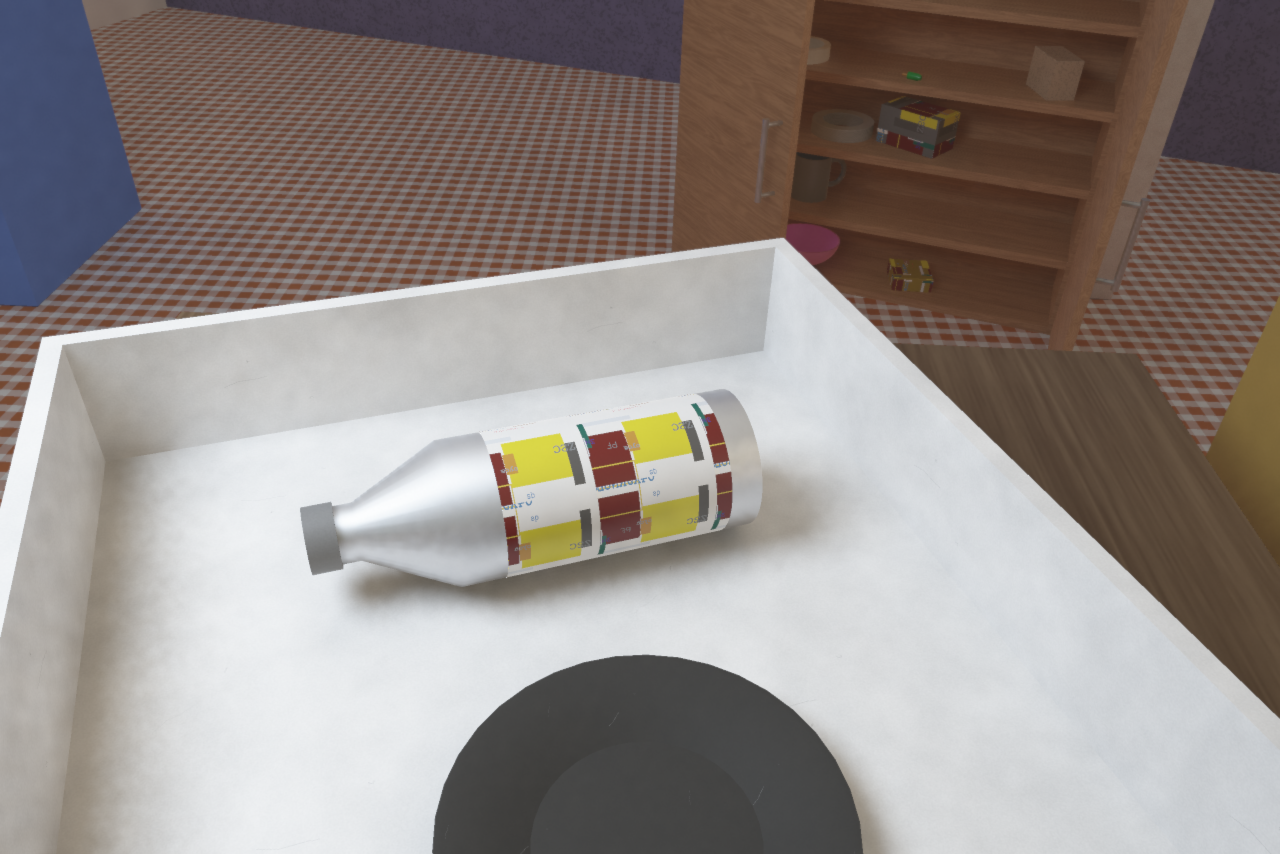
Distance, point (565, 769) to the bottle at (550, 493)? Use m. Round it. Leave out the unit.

0.11

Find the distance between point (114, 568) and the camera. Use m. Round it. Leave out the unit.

0.46

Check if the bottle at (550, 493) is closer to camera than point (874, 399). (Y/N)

Y

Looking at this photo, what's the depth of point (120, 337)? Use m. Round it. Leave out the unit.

0.49

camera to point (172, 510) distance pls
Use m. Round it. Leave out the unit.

0.50

